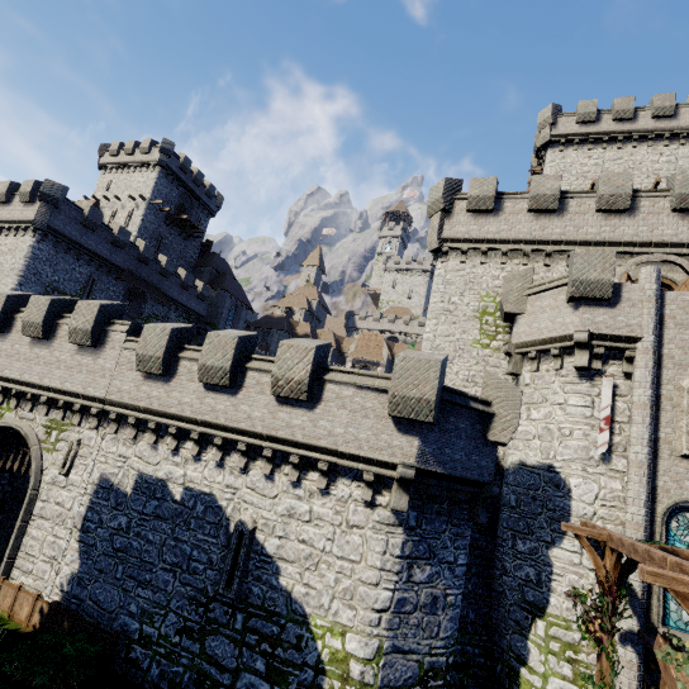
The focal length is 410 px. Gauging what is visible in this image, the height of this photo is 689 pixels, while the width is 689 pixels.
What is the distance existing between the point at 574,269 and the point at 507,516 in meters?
9.89

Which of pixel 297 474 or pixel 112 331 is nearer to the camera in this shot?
pixel 297 474

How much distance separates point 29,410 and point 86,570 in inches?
294

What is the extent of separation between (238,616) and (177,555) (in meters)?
2.95

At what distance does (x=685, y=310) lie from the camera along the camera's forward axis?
572 inches

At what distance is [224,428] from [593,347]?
13.6 meters

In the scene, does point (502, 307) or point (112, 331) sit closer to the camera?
point (112, 331)

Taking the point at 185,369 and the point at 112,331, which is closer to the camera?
the point at 185,369

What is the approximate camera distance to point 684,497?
12837 mm

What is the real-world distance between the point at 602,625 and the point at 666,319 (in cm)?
1066

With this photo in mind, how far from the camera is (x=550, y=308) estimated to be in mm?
16534

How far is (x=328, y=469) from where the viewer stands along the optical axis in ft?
41.2

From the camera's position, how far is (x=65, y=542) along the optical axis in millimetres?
14993

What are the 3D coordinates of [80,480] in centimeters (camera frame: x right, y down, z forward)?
(-1029, 534, 1565)

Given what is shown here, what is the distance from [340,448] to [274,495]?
2877mm

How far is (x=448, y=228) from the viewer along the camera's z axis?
2192cm

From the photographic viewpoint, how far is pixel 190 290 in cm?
4697

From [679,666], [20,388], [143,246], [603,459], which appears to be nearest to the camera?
[679,666]

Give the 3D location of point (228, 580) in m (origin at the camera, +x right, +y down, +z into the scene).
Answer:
(-3.66, 7.49, 12.57)

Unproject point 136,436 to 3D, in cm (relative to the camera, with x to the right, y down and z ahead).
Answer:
(-797, 355, 1542)

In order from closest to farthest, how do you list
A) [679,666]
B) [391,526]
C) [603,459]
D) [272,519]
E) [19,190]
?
1. [679,666]
2. [391,526]
3. [272,519]
4. [603,459]
5. [19,190]

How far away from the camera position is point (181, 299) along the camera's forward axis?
1803 inches

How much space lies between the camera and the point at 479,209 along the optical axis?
70.3 feet
